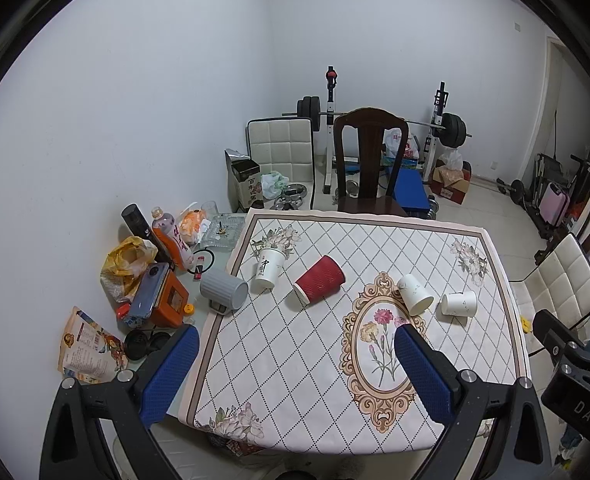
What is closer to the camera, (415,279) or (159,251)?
(415,279)

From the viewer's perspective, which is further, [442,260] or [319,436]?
[442,260]

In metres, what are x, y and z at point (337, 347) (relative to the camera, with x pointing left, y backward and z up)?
(-0.097, -0.489, -0.239)

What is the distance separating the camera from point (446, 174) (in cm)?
183.0

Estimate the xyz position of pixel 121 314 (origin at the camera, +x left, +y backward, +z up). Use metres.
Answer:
(0.459, -0.481, -0.190)

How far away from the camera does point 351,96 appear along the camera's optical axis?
191.2cm

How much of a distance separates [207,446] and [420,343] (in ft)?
2.60

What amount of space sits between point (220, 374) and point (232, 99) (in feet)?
4.22

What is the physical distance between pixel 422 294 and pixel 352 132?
2.18 m

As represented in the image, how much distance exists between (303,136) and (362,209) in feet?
1.80

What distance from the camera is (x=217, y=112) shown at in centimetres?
99.5

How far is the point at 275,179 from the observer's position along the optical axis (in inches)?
53.19

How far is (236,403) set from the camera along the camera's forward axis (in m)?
0.41

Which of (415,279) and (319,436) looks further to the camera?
(415,279)

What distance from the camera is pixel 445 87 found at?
1.59 m

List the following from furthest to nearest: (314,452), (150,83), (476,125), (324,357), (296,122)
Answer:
(476,125) > (296,122) > (150,83) > (324,357) > (314,452)

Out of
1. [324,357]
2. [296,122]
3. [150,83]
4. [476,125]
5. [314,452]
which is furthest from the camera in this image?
[476,125]

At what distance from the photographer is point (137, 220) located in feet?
1.71

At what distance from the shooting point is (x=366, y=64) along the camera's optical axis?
165.0cm

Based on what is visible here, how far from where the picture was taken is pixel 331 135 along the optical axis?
2.06 m

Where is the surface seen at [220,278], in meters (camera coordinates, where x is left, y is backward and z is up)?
(0.180, -0.550, -0.092)

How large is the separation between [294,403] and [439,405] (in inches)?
17.45

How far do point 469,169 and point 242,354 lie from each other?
260.8 centimetres
